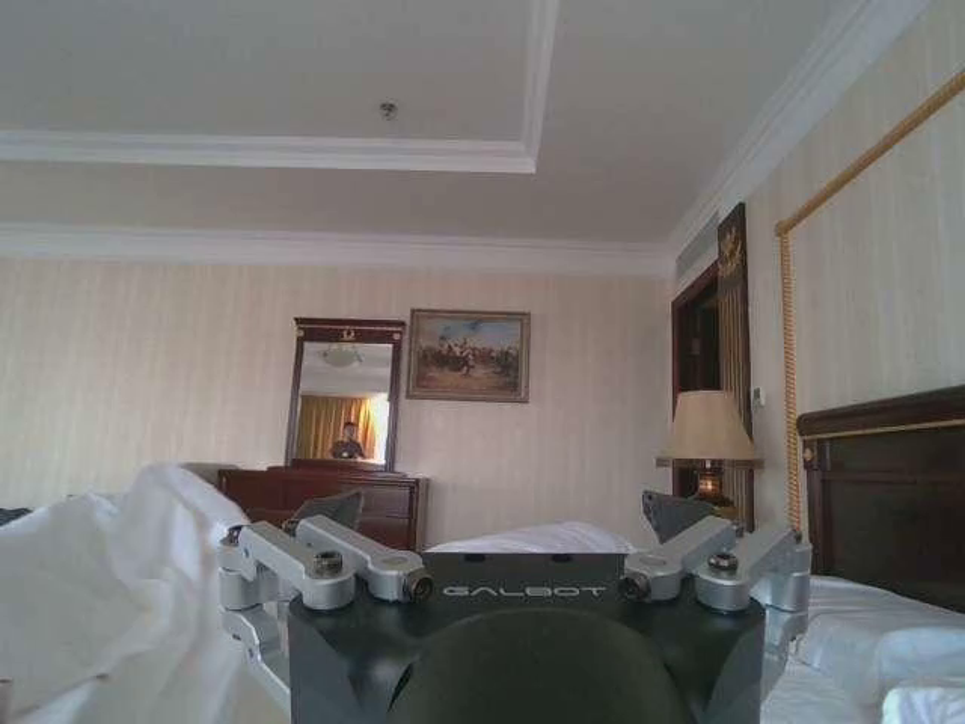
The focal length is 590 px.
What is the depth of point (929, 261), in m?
1.52
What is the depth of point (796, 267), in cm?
220.8
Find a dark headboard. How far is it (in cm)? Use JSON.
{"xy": [882, 460], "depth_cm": 161.0}
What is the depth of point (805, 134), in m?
2.19
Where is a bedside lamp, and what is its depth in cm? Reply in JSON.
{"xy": [709, 438], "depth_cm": 236.0}
